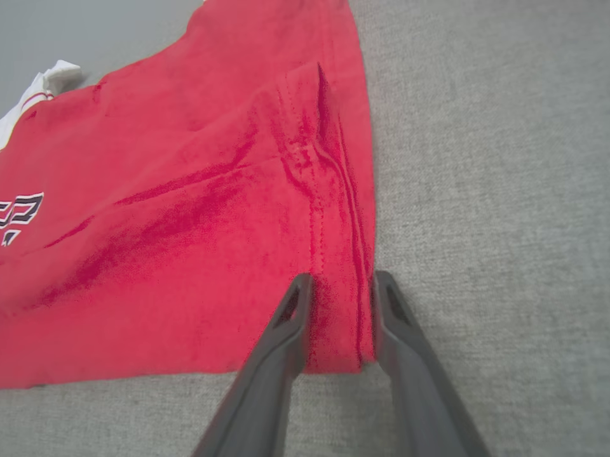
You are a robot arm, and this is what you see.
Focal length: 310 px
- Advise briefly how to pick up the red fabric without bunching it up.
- Pinch an edge and lift slowly.
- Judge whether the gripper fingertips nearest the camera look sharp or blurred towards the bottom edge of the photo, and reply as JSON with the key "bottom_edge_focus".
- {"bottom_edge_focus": "blurred"}
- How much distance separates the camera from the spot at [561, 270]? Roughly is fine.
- 8 centimetres or so.
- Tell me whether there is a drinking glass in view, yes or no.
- No, none in view.
